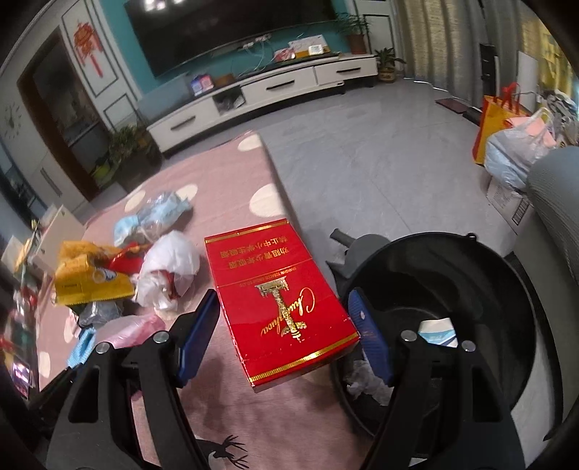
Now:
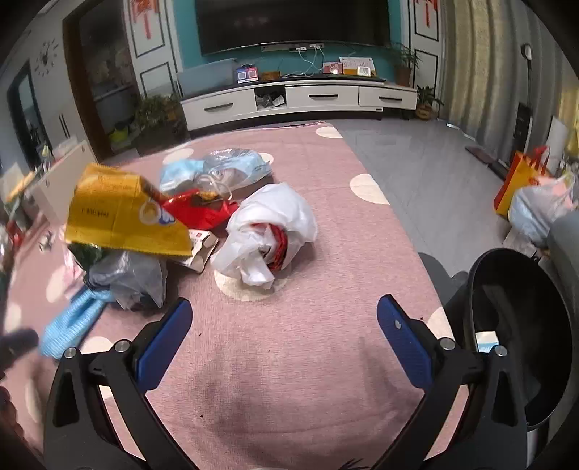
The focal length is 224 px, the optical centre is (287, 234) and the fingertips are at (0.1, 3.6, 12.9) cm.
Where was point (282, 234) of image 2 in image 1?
[169, 275]
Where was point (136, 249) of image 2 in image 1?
[99, 299]
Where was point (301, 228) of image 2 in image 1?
[177, 269]
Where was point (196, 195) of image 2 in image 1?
[128, 251]
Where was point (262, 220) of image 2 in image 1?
[153, 269]
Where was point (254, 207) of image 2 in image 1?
[148, 260]
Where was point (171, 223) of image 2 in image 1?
[114, 278]
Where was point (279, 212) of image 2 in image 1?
[159, 262]
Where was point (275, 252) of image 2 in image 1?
[168, 287]
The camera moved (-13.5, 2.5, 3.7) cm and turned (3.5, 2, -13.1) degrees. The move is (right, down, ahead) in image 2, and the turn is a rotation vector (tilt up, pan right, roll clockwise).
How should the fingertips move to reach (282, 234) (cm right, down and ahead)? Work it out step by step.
Match in image 1: (169, 275)
Lens distortion: too large to triangulate
Depth by eye ≈ 16.4 cm
Right of the camera = (x − centre x) × depth / focal length = (282 − 287) × 16.4 / 224 = -0.4 cm
Down from the camera = (y − centre y) × depth / focal length = (234 − 234) × 16.4 / 224 = 0.0 cm
From the fingertips = (right, down, depth) − fingertips = (-0.4, 0.0, 16.4) − (0.1, 3.6, 12.9) = (-0.5, -3.6, 3.5) cm
Would the fingertips close on that exact spot? no
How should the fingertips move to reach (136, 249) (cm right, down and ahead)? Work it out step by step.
Match in image 1: (99, 299)
Lens distortion: too large to triangulate
Depth by eye ≈ 14.2 cm
Right of the camera ≈ -11.6 cm
Down from the camera ≈ 1.1 cm
From the fingertips = (right, down, depth) − fingertips = (-11.6, 1.1, 14.2) − (0.1, 3.6, 12.9) = (-11.7, -2.5, 1.3) cm
Would the fingertips close on that exact spot? no
